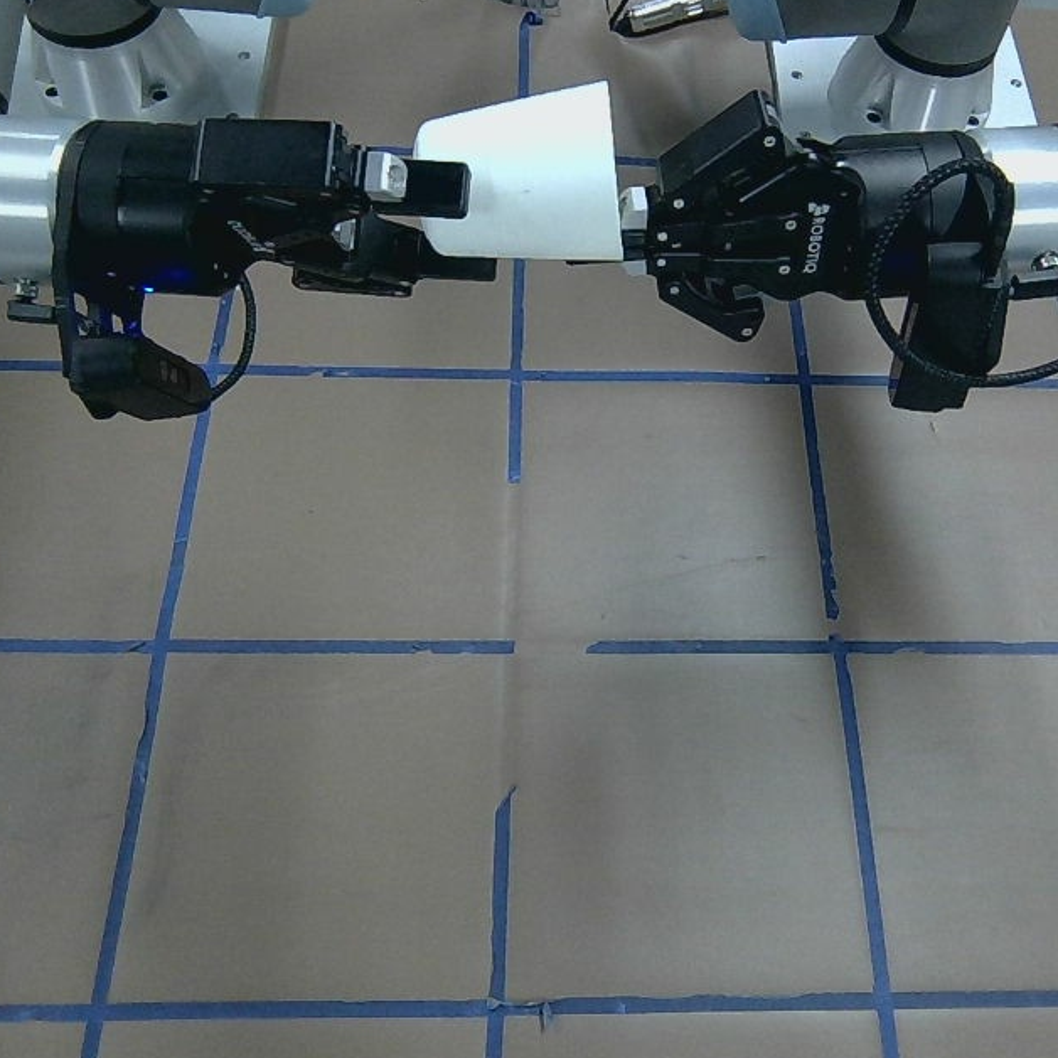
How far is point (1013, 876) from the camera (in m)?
0.789
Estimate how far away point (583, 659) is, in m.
0.849
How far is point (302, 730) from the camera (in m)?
0.816
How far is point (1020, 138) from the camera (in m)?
0.524
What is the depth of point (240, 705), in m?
0.827
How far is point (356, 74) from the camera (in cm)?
113.9
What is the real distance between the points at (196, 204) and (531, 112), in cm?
14.6
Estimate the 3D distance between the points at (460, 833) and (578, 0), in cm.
82.9
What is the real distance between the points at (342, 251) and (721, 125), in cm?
18.0
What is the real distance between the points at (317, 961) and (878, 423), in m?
0.577
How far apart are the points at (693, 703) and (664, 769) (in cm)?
5.3
